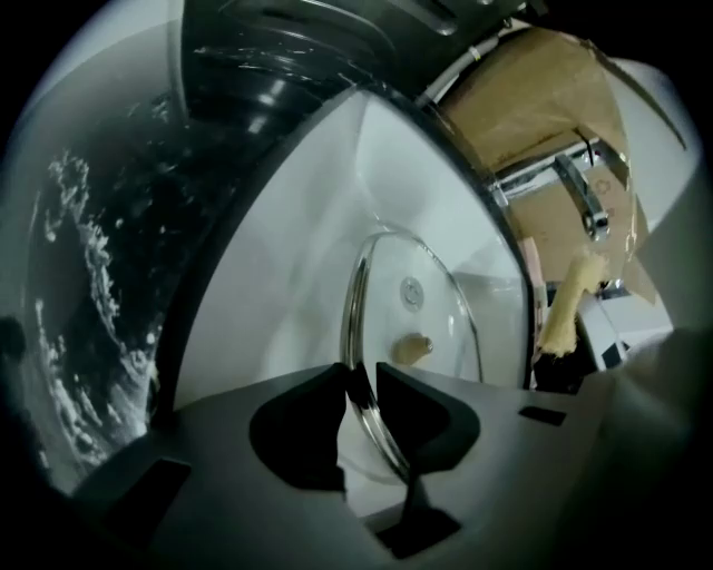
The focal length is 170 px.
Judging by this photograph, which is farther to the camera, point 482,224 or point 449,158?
point 482,224

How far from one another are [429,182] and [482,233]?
117 mm

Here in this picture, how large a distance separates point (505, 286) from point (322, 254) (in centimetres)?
36.3

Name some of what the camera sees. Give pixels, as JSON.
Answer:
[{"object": "knob", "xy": [414, 349]}]

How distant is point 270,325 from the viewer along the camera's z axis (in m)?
0.088

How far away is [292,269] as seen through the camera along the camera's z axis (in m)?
0.101

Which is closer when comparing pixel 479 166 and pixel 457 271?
pixel 479 166

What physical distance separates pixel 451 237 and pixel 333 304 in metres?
0.209

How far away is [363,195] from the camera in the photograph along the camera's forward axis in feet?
0.642

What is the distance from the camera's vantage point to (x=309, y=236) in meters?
0.113

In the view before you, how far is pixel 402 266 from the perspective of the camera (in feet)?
0.894

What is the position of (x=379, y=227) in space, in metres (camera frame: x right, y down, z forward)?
(0.032, -0.078, 0.226)

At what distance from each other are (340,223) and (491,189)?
210 millimetres

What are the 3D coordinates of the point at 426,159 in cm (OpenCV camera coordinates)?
(7.6, -13.5, 15.1)

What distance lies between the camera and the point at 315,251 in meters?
0.122

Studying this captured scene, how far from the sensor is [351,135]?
0.127 m

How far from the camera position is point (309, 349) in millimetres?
120

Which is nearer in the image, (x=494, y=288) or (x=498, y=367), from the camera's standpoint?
(x=498, y=367)
